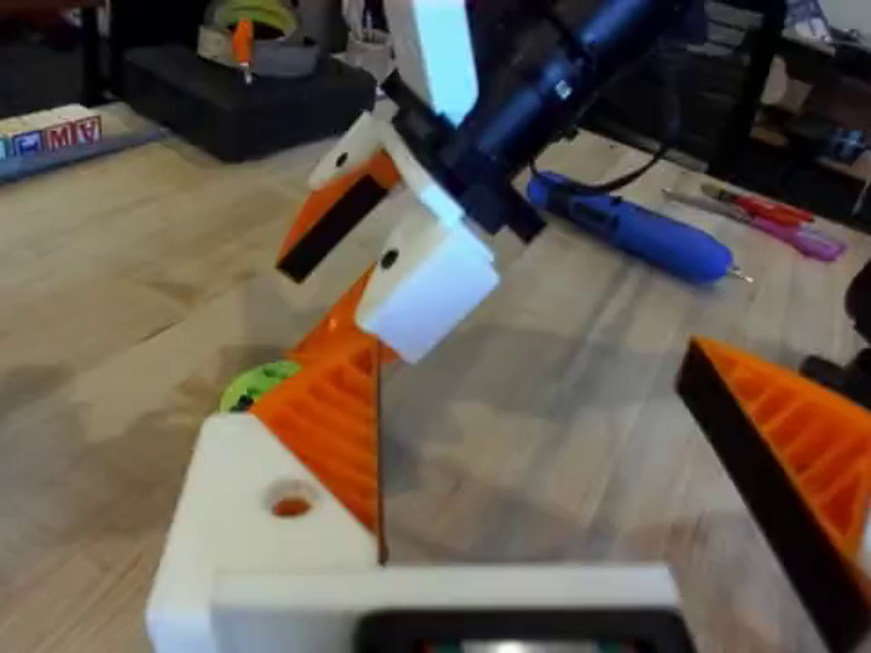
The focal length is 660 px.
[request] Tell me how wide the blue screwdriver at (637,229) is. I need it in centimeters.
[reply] 4.2 cm
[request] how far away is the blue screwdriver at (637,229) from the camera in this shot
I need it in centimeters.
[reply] 62.7 cm
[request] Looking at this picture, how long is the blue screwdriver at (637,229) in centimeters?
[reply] 23.7 cm
